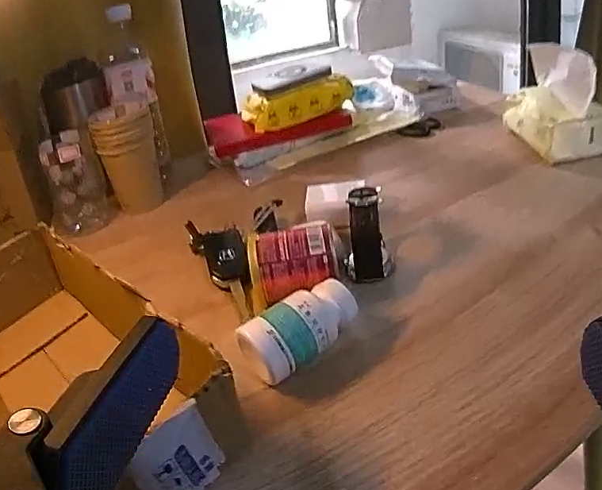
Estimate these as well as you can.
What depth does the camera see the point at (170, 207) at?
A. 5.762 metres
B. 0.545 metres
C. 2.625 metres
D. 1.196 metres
B
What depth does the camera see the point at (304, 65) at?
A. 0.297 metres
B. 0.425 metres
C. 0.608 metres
C
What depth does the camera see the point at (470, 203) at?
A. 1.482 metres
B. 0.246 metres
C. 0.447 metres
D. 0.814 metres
C
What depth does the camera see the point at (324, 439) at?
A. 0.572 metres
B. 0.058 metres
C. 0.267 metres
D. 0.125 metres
C
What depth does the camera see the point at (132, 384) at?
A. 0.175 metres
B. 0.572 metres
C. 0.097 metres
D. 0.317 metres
C
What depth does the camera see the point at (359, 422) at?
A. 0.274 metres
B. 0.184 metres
A
